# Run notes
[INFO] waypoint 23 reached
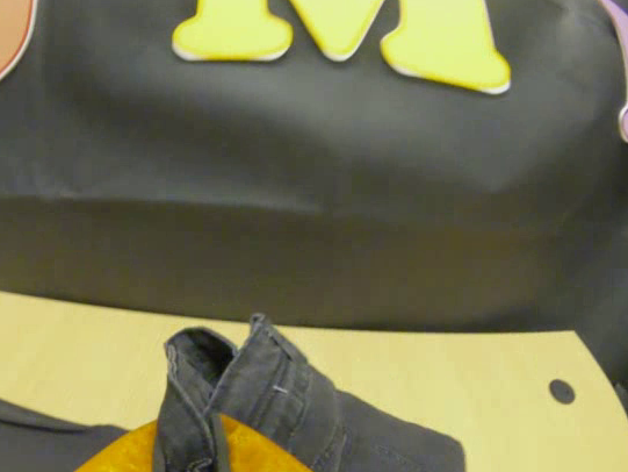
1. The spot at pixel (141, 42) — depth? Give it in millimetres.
308 mm
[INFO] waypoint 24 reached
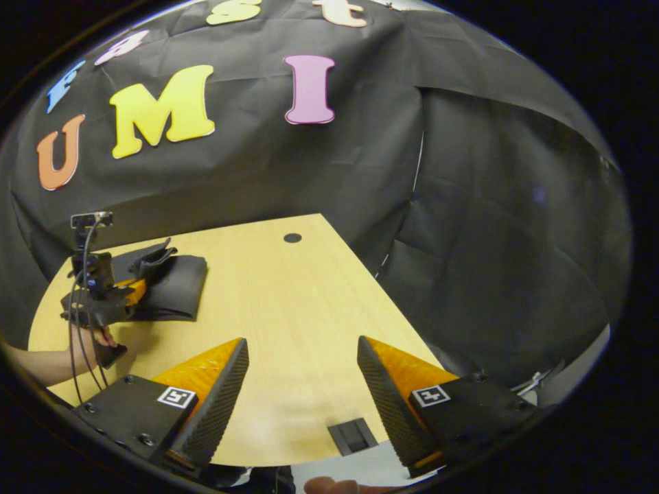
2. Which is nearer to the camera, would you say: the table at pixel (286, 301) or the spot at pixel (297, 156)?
the table at pixel (286, 301)
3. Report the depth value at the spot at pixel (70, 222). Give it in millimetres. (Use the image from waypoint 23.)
373 mm
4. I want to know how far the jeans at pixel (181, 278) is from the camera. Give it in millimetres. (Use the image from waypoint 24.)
425 mm
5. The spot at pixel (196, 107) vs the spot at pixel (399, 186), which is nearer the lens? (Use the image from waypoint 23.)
the spot at pixel (196, 107)
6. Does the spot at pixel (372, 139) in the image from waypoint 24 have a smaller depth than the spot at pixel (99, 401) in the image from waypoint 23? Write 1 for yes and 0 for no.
0
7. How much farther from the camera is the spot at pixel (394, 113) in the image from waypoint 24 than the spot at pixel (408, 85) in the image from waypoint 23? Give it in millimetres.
310 mm
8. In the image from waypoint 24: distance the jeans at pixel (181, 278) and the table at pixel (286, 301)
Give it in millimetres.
262 mm
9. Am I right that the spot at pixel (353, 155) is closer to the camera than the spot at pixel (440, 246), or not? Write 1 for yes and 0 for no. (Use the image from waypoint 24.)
1
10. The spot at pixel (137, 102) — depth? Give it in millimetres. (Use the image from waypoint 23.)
332 mm
